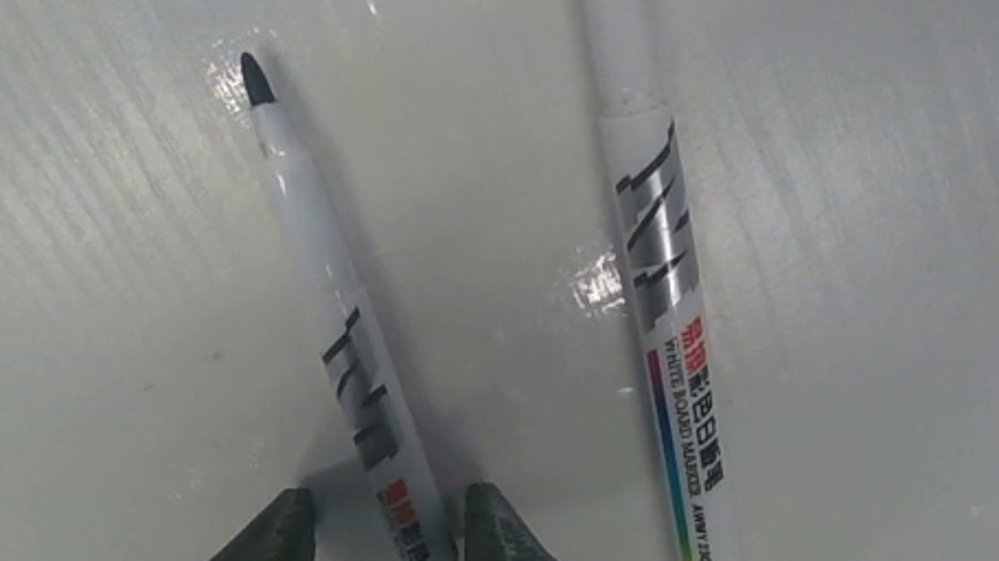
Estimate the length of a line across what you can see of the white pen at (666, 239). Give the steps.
True size: about 1.1 cm
Edges: (620, 247), (694, 235)
Apparent size = sqrt((694 - 620)^2 + (247 - 235)^2) = 75 px
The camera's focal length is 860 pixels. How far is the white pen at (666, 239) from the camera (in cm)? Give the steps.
Depth = focal length * true size / apparent size = 860 * 1.1 / 75 = 12.6 cm
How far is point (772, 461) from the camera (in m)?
0.146
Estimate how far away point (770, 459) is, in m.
0.146
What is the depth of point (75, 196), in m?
0.126
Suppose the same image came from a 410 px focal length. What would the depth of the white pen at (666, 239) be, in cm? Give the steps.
Depth = focal length * true size / apparent size = 410 * 1.1 / 75 = 6.0 cm
